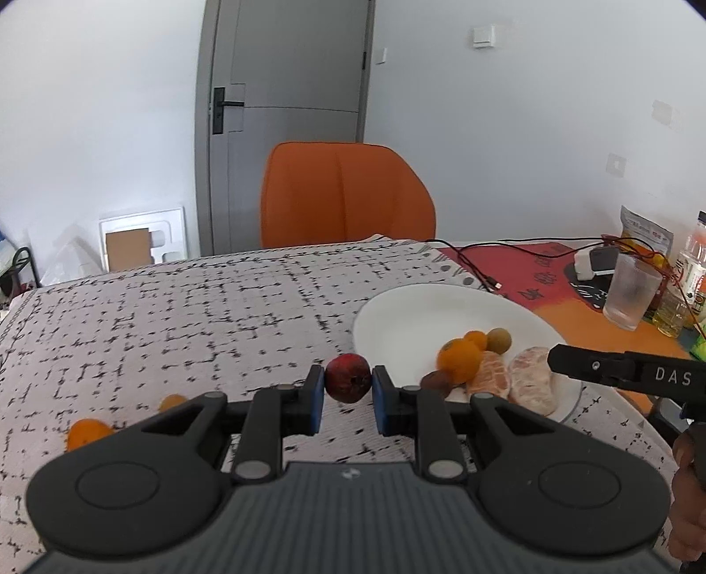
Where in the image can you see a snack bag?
(645, 230)

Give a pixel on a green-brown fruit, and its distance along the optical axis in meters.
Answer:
(499, 340), 0.288 meters

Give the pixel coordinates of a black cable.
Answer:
(477,265)

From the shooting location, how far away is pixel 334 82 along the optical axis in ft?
4.862

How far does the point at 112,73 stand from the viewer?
0.972m

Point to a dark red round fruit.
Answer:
(348,378)

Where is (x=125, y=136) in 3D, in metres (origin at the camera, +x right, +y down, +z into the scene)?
(-1.074, -0.723, 1.159)

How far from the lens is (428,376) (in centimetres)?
23.9

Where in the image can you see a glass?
(630,292)

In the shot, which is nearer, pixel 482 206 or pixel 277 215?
pixel 277 215

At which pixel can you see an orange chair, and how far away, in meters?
[345,194], 0.807 meters

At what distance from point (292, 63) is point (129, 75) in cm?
81.3

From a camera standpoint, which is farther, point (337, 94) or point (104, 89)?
point (337, 94)

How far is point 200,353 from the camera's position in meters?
0.266

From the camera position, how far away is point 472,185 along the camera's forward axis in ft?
3.498

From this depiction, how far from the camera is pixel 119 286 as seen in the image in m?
0.357

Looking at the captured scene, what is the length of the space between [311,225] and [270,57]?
1.171 m

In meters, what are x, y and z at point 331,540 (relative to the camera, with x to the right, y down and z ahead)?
(-0.003, 0.040, 0.040)

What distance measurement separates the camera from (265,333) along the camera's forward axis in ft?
0.988

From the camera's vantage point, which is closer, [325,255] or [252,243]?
[325,255]

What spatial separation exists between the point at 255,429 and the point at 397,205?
0.822 metres

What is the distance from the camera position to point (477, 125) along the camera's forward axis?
981 millimetres

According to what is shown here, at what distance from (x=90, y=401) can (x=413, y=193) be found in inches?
32.26
